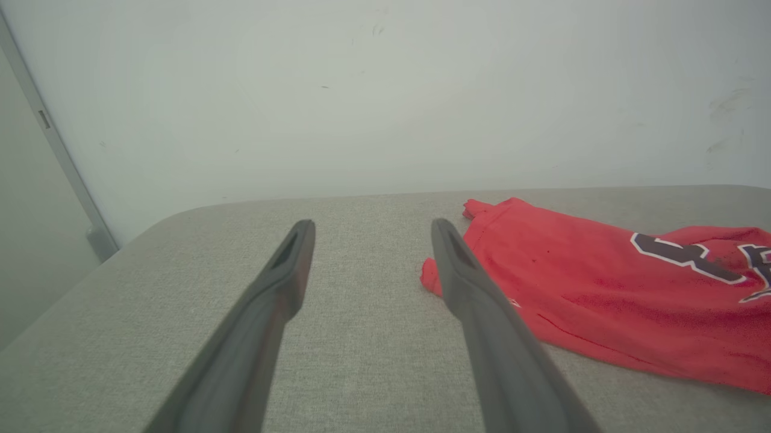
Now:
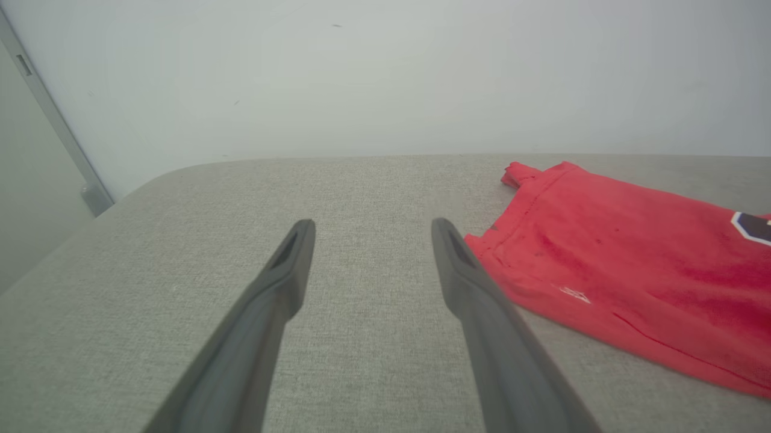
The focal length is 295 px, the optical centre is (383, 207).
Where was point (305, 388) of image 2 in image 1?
[301, 379]
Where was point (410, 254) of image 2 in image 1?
[385, 276]
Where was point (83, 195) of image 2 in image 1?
[88, 236]
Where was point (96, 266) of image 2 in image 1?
[121, 295]
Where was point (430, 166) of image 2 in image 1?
[406, 204]
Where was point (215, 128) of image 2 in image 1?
[217, 173]
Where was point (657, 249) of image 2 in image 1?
[577, 264]
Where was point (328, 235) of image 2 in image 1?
[319, 263]
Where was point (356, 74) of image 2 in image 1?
[343, 126]
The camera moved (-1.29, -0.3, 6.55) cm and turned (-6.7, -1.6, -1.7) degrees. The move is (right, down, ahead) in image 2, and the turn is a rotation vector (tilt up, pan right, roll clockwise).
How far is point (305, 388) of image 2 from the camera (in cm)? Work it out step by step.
Match in image 1: (301, 379)
Lens distortion: small
Without the rotation = (301, 379) rotated by (6.7, 1.6, 1.7) degrees = (310, 332)
Shift in y = 332 - 388 = -56 px
Pixels from centre = 332 - 207 = 125 px
Depth = (focal length · move down - pixels from centre · move ahead) / shift = (295 · (-0.3) - 125 · 6.55) / (-56) = (-88.5 - 818.75) / (-56) = -907.25 / (-56) = 16.2 cm
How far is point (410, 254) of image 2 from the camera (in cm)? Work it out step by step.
Match in image 1: (385, 276)
Lens distortion: small
Without the rotation = (385, 276) rotated by (6.7, 1.6, 1.7) degrees = (392, 241)
Shift in x = 392 - 410 = -18 px
Pixels from centre = 392 - 383 = 9 px
Depth = (focal length · move right - pixels from centre · move ahead) / shift = (295 · (-1.29) - 9 · 6.55) / (-18) = (-380.55 - 58.95) / (-18) = -439.5 / (-18) = 24.4 cm
